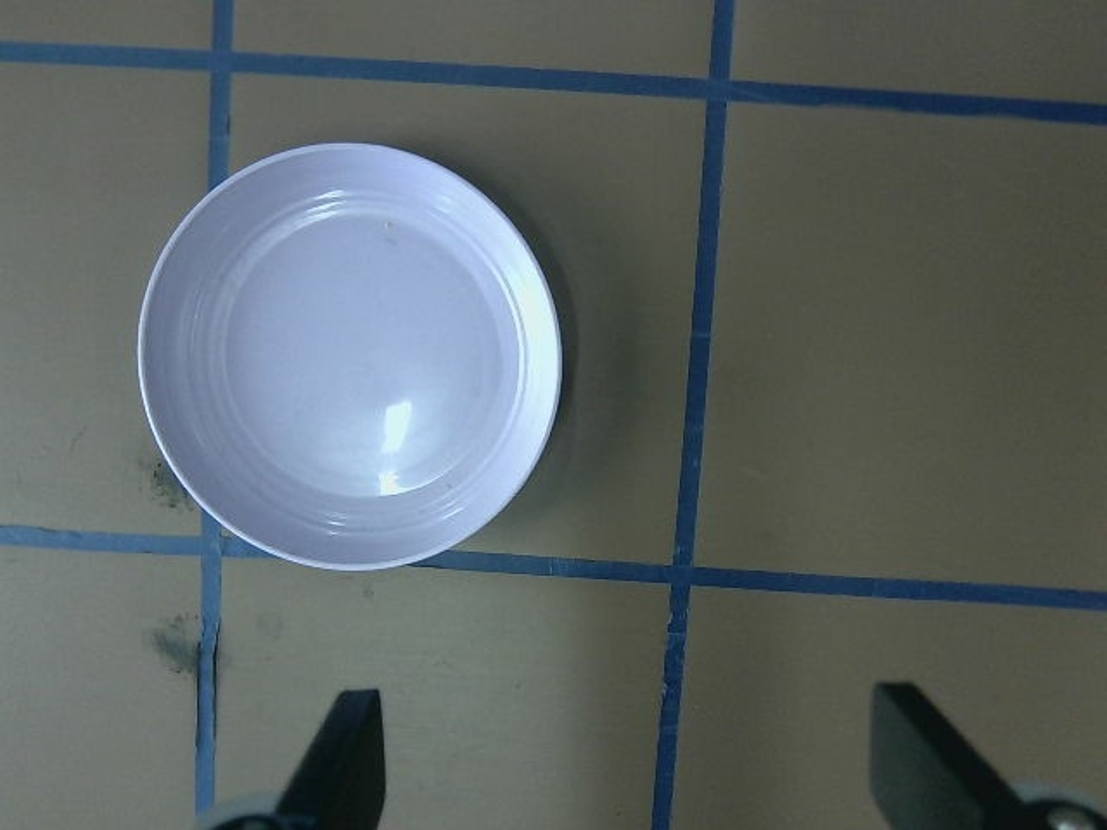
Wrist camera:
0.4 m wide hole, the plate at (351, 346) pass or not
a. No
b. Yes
b. Yes
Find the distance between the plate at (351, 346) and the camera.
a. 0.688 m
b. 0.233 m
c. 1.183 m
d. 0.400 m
d. 0.400 m
